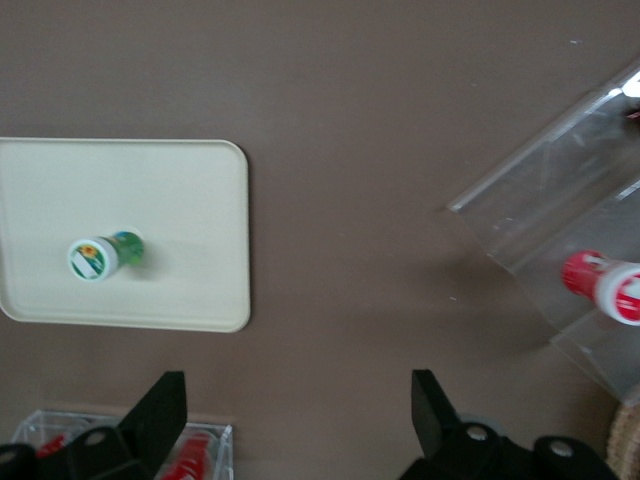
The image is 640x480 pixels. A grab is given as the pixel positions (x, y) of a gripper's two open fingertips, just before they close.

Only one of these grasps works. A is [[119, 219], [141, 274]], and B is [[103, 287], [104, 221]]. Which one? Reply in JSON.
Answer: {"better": "B", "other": "slips"}

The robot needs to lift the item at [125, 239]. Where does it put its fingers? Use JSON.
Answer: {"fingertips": [[94, 228], [116, 282]]}

